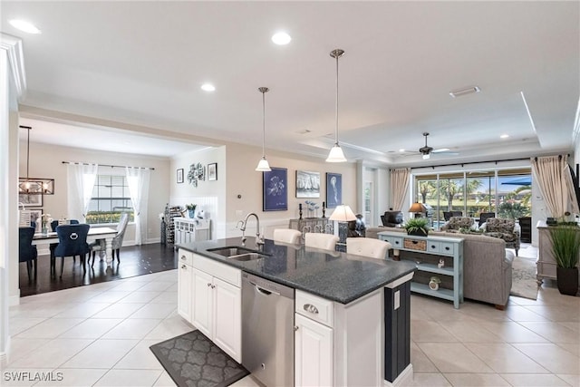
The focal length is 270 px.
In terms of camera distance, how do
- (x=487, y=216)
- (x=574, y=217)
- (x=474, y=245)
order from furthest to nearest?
(x=487, y=216) > (x=574, y=217) > (x=474, y=245)

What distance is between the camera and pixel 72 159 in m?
6.98

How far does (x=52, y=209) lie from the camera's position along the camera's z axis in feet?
22.0

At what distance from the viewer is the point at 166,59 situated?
252cm

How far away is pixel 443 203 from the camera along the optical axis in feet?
31.1

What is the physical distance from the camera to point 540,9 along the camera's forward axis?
1813 mm

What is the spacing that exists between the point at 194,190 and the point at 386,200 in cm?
679

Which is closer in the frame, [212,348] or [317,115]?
[212,348]

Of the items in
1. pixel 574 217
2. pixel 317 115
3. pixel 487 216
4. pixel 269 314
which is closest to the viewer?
pixel 269 314

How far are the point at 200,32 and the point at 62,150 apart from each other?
6.91 metres

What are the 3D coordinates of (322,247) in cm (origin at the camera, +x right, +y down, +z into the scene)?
(36, 60, 304)

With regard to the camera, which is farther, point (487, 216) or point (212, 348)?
point (487, 216)

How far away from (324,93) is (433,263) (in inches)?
111

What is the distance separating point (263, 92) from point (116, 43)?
1.54 m

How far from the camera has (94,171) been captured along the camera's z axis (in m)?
7.30

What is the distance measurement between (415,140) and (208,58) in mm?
5321

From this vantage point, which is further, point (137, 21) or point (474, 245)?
point (474, 245)

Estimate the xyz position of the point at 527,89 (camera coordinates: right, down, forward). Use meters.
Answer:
(2.69, -1.18, 3.09)

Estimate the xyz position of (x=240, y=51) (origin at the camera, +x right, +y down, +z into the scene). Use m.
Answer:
(-0.43, -1.25, 2.39)

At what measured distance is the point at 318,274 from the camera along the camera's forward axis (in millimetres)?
1955

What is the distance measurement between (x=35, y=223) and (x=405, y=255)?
23.6ft

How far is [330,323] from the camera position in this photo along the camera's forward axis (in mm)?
1536

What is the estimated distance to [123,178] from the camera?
796cm
